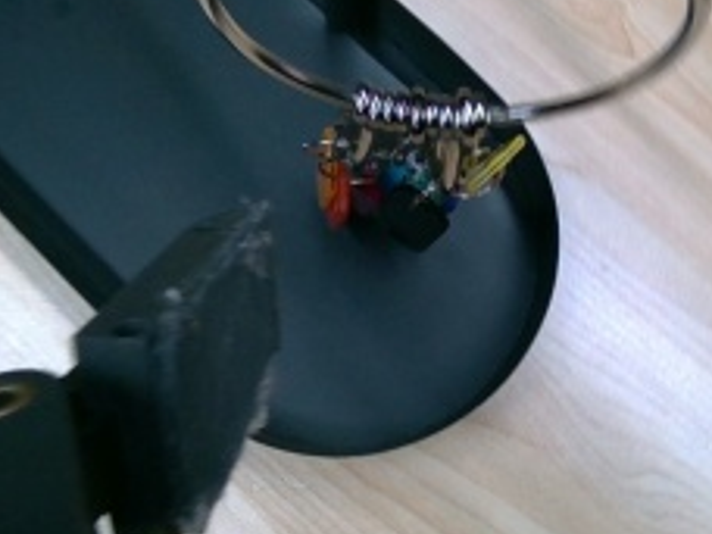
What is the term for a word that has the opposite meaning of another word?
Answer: Such a word is called an antonym.
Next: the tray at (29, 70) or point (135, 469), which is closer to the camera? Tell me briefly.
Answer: It looks like point (135, 469) is nearer.
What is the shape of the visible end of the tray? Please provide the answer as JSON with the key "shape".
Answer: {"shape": "rounded"}
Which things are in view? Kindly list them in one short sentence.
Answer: A dark tray, a metal ring with colourful charms, a dark gripper part and a pale wood-grain surface are in view.
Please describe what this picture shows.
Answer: The picture shows a metal ring strung with small colourful charms above a dark, round-ended tray on a pale wood-grain surface, with a worn dark gripper part at the lower left.
